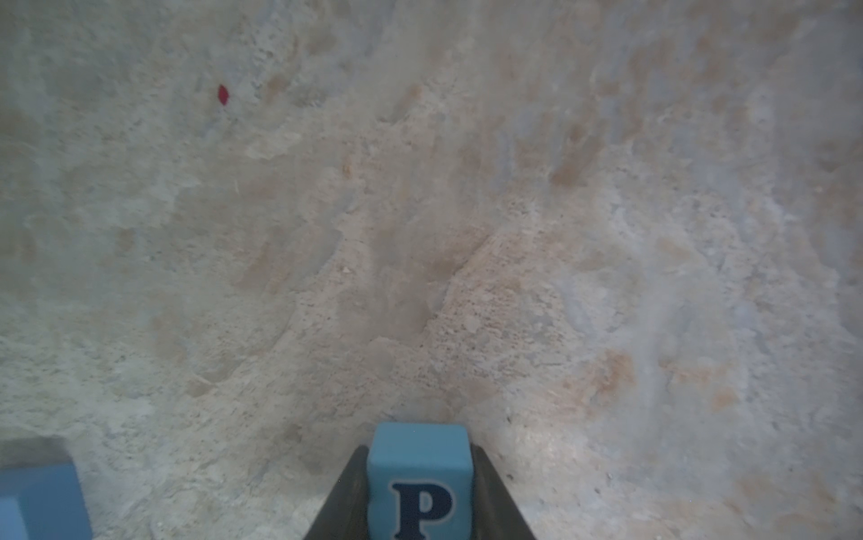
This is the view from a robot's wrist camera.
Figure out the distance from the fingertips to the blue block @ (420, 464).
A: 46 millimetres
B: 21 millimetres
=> B: 21 millimetres
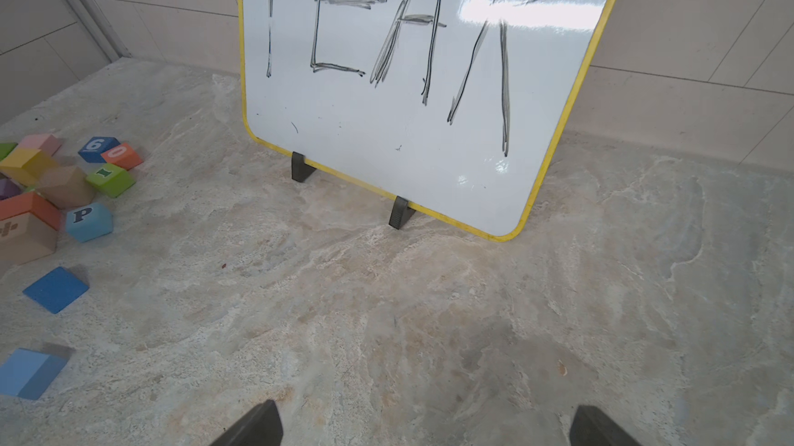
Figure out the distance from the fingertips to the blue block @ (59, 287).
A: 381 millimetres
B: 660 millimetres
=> A: 381 millimetres
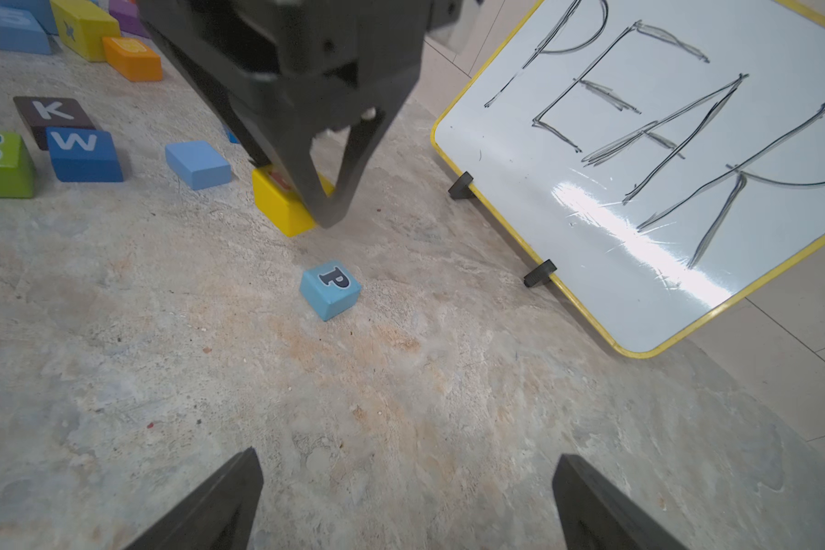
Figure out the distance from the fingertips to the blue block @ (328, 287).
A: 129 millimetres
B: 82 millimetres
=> A: 129 millimetres
